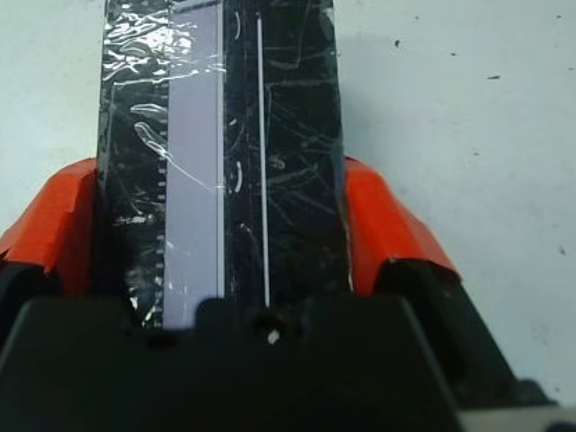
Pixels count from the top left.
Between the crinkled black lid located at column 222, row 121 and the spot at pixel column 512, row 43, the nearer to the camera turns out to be the crinkled black lid located at column 222, row 121.
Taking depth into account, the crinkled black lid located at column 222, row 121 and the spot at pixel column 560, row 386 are 11 centimeters apart.
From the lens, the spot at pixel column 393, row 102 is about 16 centimeters away.
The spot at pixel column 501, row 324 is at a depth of 13 centimeters.
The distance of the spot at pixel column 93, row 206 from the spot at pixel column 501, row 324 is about 12 centimeters.
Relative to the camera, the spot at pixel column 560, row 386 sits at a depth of 13 centimeters.
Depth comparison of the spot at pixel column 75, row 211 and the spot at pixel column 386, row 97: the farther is the spot at pixel column 386, row 97.
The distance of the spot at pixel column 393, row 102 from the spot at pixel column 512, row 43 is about 5 centimeters.
